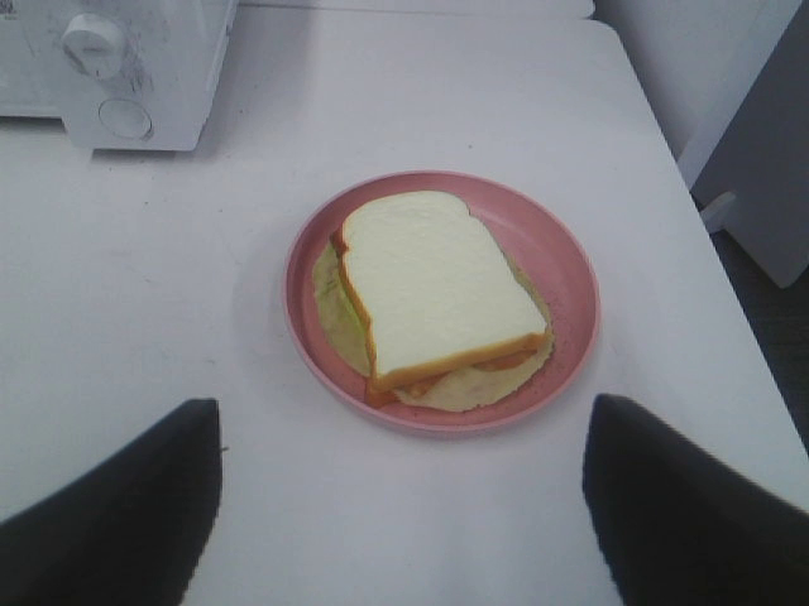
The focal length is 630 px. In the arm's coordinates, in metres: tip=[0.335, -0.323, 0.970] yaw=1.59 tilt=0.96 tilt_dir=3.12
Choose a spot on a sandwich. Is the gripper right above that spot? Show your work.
Sandwich: pixel (436, 284)
Where the gripper would land: below the image
Error right in the image ≈ 0.037 m
Error up in the image ≈ 0.170 m
Image right, in the arm's axes = (cos(yaw), sin(yaw)) = (cos(1.59), sin(1.59)) = (-0.019, 1.000)
Image up, in the arm's axes = (-sin(yaw), cos(yaw)) = (-1.000, -0.019)
Move = error right × image right + error up × image up = 0.037 × (-0.019, 1.000) + 0.170 × (-1.000, -0.019) = (-0.171, 0.034) m
New position = tip + move = (0.335, -0.323) + (-0.171, 0.034) = (0.164, -0.289) m
Distance to move = √((-0.171)² + 0.034²) = 0.174 m
Lined up (within 0.02 m)? 0.174 ≥ 0.02, so no
